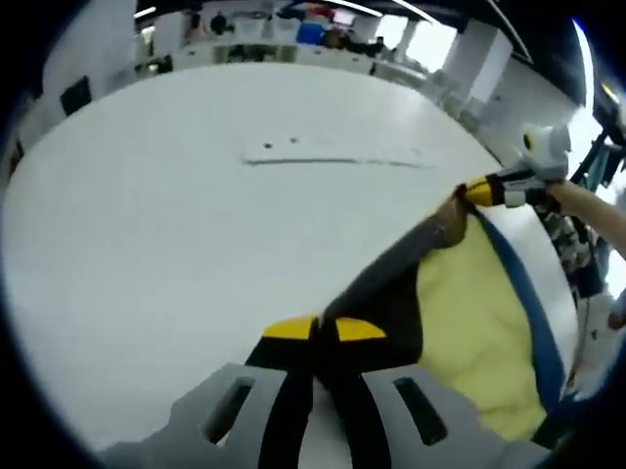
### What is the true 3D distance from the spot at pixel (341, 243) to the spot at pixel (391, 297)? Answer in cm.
5.9

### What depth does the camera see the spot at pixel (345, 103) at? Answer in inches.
14.5

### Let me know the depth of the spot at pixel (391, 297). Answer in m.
0.129

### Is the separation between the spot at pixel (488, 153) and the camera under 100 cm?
Yep.

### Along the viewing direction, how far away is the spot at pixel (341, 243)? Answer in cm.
16.7

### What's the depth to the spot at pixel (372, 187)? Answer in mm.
218

